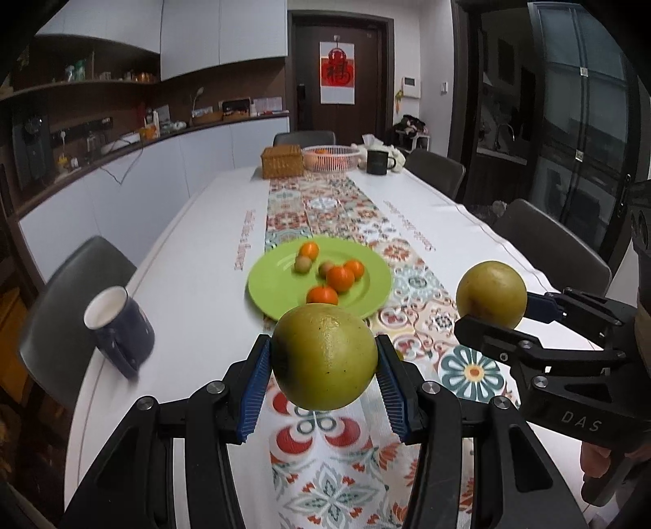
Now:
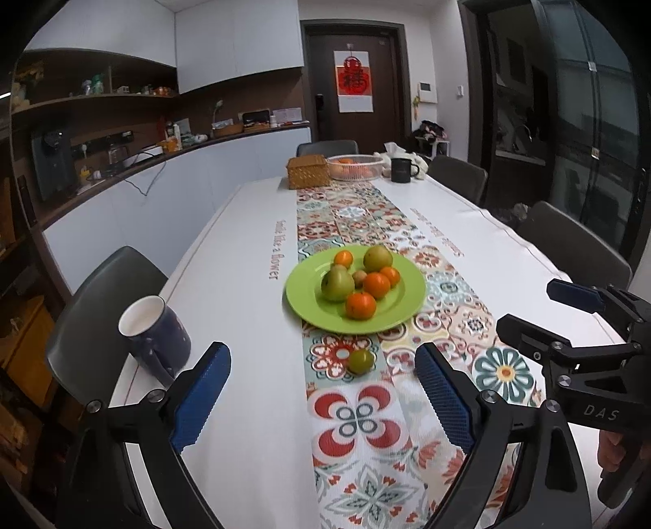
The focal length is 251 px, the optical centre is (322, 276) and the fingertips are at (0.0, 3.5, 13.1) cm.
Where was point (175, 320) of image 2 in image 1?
[139, 311]
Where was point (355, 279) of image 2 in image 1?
[319, 272]
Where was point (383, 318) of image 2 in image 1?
[346, 313]
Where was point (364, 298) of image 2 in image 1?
[325, 291]
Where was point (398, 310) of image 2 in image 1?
[362, 305]
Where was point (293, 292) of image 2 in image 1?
[255, 285]
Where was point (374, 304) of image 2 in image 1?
[335, 298]
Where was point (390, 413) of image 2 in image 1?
[350, 411]
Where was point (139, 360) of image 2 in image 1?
[104, 353]
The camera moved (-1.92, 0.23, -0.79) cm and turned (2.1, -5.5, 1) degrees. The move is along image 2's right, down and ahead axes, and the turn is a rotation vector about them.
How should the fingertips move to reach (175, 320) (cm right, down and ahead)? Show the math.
In image 1: (139, 311)
Lens distortion: too large to triangulate
Estimated depth ≈ 28.5 cm
Right of the camera ≈ -19.2 cm
Down from the camera ≈ 5.7 cm
Offset = (right, down, depth) − fingertips = (-19.2, 5.7, 28.5) − (0.0, 3.5, 13.1) = (-19.2, 2.2, 15.4) cm
Is that point where the fingertips would close? no
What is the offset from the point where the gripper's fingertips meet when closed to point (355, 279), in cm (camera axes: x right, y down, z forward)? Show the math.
In image 1: (319, 272)
Lens distortion: small
Without the rotation = (319, 272) rotated by (-2.1, 5.5, -1) degrees = (343, 281)
Shift in x = 343 − 355 = -12 px
Pixels from centre = 343 − 322 = 21 px
Depth = (focal length × move right − pixels from centre × move ahead) / shift = (251 × (-1.92) − 21 × (-0.79)) / (-12) = (-481.92 − (-16.59)) / (-12) = -465.33 / (-12) = 38.8 cm
Right of the camera = (x − centre x) × depth / focal length = (355 − 322) × 38.8 / 251 = 5.1 cm
Down from the camera = (y − centre y) × depth / focal length = (279 − 276) × 38.8 / 251 = 0.5 cm
Offset = (right, down, depth) − fingertips = (5.1, 0.5, 38.8) − (0.0, 3.5, 13.1) = (5.1, -3.0, 25.7) cm
Is that point where the fingertips would close? no
